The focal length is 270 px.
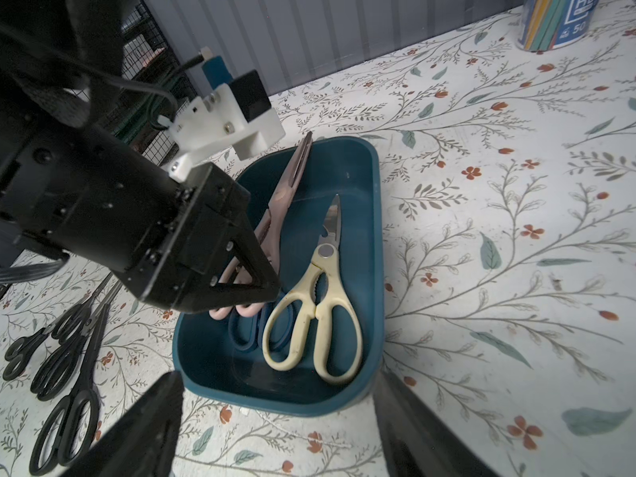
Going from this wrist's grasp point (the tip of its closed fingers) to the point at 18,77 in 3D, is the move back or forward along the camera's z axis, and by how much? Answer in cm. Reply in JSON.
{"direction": "back", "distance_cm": 2.4}

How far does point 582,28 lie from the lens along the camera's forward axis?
357 millimetres

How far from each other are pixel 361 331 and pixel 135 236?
18.0 centimetres

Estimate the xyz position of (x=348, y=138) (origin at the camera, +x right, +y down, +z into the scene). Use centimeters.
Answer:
(2.9, -9.8, 28.6)

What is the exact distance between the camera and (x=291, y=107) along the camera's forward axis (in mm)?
518

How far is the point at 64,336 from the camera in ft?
1.119

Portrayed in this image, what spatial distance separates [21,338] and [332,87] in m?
0.658

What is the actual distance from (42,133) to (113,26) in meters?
0.047

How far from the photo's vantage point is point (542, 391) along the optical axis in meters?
0.191

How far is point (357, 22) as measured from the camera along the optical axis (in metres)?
0.505

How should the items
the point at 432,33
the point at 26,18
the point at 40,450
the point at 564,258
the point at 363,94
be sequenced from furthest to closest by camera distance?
the point at 432,33 > the point at 363,94 > the point at 40,450 > the point at 564,258 > the point at 26,18

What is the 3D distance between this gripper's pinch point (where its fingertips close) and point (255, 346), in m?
0.167

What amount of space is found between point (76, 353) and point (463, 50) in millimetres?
684

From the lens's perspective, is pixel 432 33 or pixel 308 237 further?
pixel 432 33

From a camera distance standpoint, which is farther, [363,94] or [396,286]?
[363,94]

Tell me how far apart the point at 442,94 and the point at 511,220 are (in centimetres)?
21.5

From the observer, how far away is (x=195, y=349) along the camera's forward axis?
8.67 inches

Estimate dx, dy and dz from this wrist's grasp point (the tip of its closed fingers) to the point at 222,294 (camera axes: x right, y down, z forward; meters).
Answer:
(-0.042, -0.020, 0.049)

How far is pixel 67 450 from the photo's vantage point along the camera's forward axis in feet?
0.804

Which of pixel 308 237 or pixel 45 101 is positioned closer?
pixel 45 101

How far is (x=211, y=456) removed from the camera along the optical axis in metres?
0.214

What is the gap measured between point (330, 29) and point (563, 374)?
573mm

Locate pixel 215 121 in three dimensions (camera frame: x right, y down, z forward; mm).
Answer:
(-66, -70, 162)

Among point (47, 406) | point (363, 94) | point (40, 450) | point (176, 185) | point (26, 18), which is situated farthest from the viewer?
point (363, 94)

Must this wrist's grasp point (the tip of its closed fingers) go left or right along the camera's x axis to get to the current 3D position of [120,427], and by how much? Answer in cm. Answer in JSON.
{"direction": "left", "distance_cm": 3.8}

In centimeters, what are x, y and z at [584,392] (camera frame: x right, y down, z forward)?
(15.8, 8.6, 18.7)

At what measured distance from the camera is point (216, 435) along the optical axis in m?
0.222
